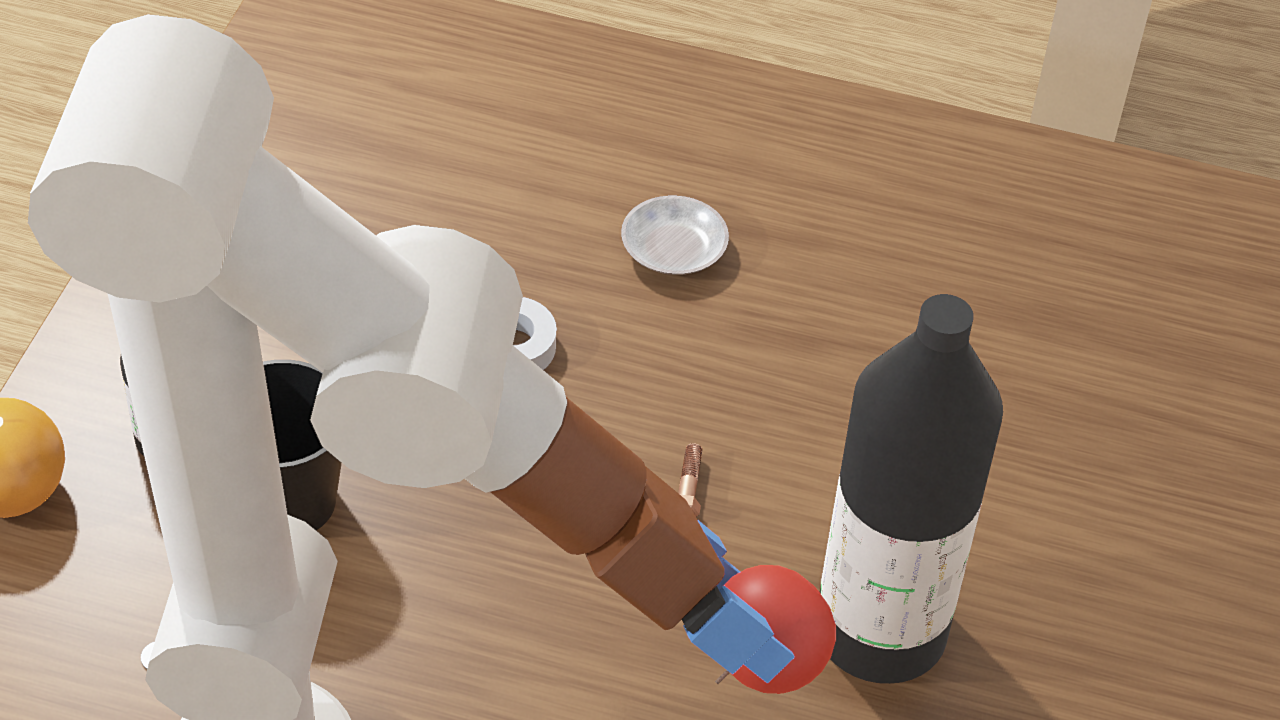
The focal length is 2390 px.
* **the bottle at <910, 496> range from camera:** 1.40 m
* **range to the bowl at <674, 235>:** 1.79 m
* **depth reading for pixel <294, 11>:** 1.95 m
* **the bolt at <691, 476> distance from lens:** 1.63 m
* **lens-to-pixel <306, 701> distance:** 1.40 m
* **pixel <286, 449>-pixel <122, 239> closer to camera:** pixel <122, 239>
